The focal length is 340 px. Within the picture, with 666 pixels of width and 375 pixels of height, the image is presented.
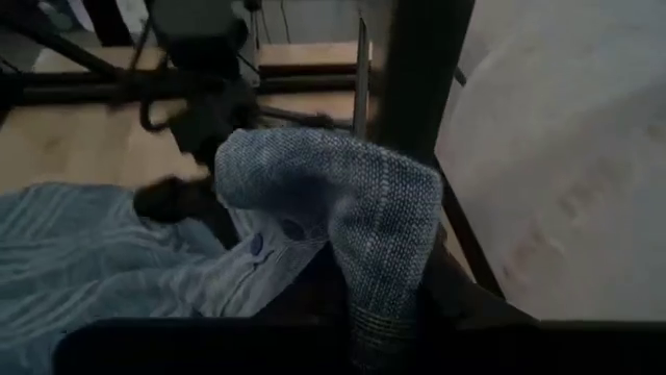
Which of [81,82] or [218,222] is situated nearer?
[218,222]

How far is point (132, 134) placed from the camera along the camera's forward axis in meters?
0.61

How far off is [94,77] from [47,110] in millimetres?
103

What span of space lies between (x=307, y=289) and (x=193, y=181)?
26.7 centimetres

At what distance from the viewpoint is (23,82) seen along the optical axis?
24.63 inches

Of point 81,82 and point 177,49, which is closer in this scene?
point 177,49

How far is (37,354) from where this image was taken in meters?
0.34

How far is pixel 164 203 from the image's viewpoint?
0.971 feet

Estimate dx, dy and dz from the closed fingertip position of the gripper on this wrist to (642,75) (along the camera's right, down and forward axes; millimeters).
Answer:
(276, -124, 202)

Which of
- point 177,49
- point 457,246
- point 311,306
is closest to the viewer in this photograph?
point 311,306

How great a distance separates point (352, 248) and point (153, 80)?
2.372 ft

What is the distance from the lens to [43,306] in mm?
365

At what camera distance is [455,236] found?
0.55 metres

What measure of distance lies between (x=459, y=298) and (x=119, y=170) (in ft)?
2.07

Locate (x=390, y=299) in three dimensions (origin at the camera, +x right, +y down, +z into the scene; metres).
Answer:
(0.012, 0.023, 0.071)

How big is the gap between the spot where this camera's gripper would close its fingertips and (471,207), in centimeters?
52.2

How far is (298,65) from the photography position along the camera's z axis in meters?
0.77

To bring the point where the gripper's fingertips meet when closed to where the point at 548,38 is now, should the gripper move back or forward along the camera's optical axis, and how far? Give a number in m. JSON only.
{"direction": "forward", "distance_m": 0.286}

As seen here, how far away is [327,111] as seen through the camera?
69.4 centimetres

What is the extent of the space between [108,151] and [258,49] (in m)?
0.40

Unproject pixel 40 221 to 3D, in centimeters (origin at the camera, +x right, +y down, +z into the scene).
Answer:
(-42.2, 4.7, 47.3)

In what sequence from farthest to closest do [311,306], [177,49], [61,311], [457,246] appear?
[457,246] → [61,311] → [177,49] → [311,306]

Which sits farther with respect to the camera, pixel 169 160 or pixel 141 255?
pixel 169 160

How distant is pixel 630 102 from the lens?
32.3 centimetres

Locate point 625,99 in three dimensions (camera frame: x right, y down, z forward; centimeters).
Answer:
(28.4, -8.7, 32.6)

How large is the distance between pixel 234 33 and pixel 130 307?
31.9 centimetres

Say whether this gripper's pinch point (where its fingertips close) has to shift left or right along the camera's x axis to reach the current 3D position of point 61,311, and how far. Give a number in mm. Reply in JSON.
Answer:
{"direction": "left", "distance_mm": 310}
